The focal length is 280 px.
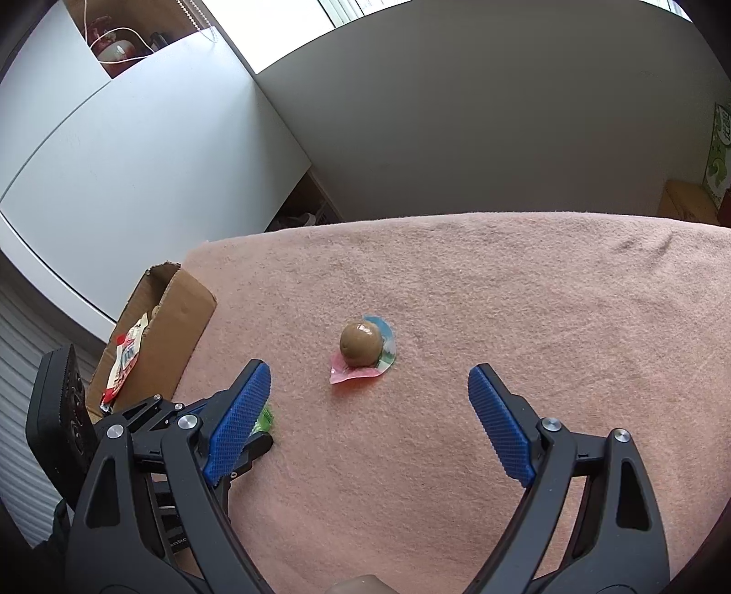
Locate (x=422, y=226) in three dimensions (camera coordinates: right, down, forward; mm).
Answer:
(43, -47, 210)

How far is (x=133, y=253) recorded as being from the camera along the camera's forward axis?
0.362 metres

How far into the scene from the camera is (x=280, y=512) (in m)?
0.126

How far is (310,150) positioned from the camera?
69.6 cm

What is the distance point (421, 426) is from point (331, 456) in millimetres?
56

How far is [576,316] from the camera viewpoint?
0.122 meters

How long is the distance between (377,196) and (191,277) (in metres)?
0.609

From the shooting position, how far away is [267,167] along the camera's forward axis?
24.20 inches

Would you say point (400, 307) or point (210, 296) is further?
point (210, 296)

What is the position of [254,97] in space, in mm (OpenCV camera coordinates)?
(-279, -474, 538)

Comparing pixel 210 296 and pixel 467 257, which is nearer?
pixel 467 257

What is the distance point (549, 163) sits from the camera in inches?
18.96

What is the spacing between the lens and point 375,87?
0.489 metres

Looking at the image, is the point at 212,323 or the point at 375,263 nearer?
the point at 375,263

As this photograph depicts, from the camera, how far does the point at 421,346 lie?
0.518 ft

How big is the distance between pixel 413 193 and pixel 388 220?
0.530m

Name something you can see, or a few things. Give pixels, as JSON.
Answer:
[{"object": "green candy", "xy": [264, 418]}]

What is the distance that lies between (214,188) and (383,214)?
0.492 metres
